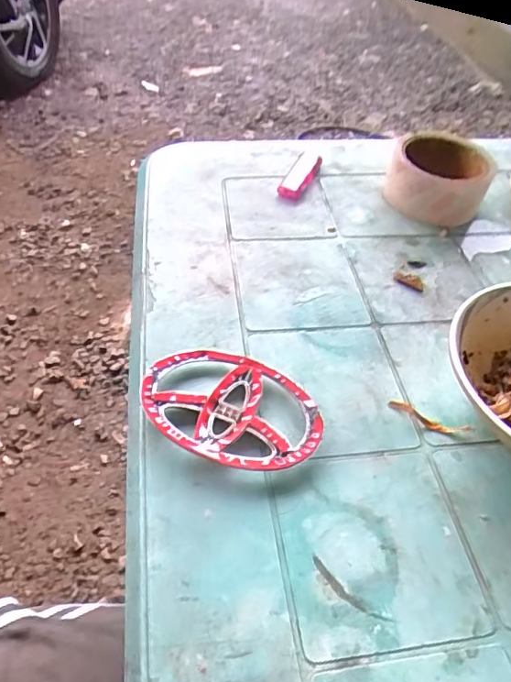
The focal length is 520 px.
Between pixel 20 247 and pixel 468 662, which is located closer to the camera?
pixel 468 662

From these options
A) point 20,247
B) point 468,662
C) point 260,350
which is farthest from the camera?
point 20,247

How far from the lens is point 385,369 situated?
1.223 feet

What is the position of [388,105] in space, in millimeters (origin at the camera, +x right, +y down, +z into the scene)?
(682, -1203, 2647)

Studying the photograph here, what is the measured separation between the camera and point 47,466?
1049mm

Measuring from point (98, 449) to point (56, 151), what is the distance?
4.042 ft

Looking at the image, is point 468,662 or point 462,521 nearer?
point 468,662

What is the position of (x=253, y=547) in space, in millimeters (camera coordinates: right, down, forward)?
(-1, 112, 279)

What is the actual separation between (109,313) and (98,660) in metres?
1.014

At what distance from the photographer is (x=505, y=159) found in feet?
1.972

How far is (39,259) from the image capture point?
1461mm

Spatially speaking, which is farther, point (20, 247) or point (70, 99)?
point (70, 99)

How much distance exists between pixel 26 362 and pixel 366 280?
39.64 inches

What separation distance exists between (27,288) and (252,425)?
3.994 feet

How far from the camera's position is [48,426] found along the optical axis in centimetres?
111.2

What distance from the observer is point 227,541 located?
0.919ft

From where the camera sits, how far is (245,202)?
499 millimetres

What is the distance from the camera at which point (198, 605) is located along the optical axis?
260 mm

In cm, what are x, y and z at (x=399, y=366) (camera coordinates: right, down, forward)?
(10.5, 1.8, 37.7)

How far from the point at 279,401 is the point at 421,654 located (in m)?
0.159

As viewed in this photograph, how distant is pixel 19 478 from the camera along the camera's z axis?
1.028m

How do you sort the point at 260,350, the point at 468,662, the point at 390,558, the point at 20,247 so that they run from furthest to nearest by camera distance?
1. the point at 20,247
2. the point at 260,350
3. the point at 390,558
4. the point at 468,662

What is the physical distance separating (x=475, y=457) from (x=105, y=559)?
0.802m
